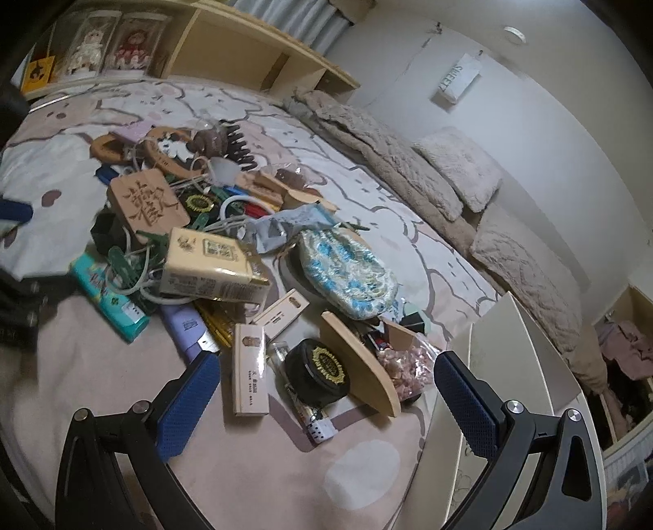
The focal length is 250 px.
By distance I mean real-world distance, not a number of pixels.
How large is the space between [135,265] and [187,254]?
0.145 ft

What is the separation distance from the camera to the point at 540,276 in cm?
70.4

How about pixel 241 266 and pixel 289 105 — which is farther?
pixel 289 105

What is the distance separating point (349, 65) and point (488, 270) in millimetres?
1331

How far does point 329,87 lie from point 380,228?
1.226 metres

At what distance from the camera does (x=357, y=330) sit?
22.6 cm

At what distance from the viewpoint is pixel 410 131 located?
108.8 cm

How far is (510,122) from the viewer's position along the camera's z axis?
803mm

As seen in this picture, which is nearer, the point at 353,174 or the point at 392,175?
the point at 353,174

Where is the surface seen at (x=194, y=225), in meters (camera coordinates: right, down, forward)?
(-0.114, -0.047, 0.188)

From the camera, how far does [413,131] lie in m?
1.081

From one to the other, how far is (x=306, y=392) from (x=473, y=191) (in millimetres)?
995

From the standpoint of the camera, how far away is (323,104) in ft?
2.793

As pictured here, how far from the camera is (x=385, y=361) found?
20.1 centimetres

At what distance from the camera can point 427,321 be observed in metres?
0.319

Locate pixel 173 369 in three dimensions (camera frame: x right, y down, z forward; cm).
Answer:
(-9.5, 5.4, 12.6)

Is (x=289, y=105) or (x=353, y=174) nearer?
(x=353, y=174)

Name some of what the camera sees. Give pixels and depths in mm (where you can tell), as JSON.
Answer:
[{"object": "folded blanket", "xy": [408, 150], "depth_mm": 845}, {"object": "teal packet", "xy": [108, 299]}, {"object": "narrow wooden box", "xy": [249, 374], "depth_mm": 131}, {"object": "blue floral pouch", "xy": [347, 273], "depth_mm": 236}, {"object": "cream box", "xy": [212, 265], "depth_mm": 149}, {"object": "cream container", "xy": [502, 367], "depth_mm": 172}]
